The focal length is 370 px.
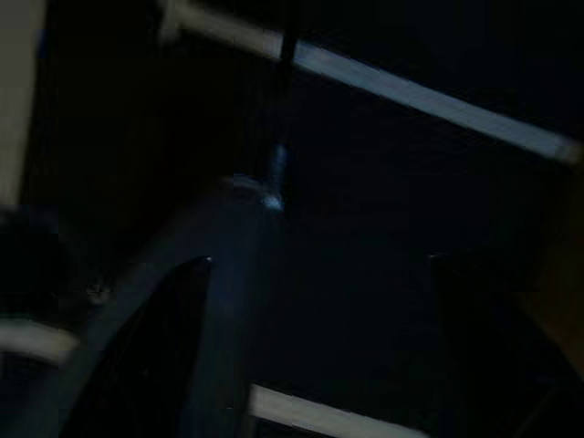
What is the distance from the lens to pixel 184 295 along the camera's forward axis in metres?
0.090

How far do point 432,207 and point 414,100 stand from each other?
136 mm

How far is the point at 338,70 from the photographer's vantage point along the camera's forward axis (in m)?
0.455

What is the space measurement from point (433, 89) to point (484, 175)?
12.7 centimetres

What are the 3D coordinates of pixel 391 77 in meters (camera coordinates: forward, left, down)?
(0.452, -0.122, -0.169)

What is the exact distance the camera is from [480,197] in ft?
1.551

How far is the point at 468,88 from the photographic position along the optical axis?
1.470 ft

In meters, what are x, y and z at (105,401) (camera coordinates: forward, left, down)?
(0.063, 0.032, 0.032)

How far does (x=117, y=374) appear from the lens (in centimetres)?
6.6

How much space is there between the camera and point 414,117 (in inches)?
18.04

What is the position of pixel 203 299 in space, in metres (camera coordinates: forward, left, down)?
(0.100, 0.024, 0.023)

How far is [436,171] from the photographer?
46.7 cm

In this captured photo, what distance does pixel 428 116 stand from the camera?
1.500 ft

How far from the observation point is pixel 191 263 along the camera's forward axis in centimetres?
10.1
